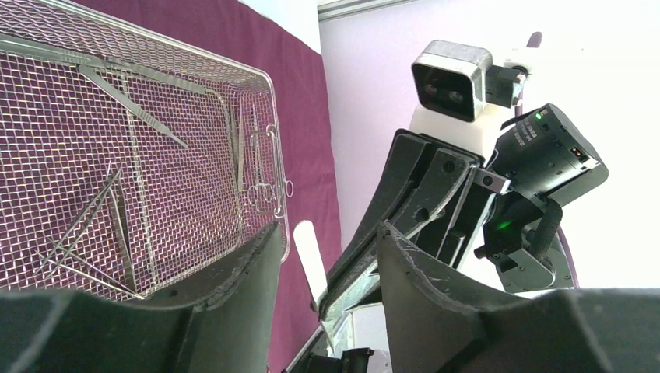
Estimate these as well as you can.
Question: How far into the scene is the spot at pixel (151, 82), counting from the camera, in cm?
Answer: About 33.9 centimeters

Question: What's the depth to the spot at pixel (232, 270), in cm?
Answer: About 9.0 centimeters

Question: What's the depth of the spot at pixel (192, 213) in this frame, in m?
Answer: About 0.386 meters

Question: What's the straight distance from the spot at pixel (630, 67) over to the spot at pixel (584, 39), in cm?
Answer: About 10.2 centimeters

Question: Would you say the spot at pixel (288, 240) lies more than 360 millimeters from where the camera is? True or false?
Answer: True

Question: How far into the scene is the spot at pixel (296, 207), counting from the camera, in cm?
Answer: About 63.9 centimeters

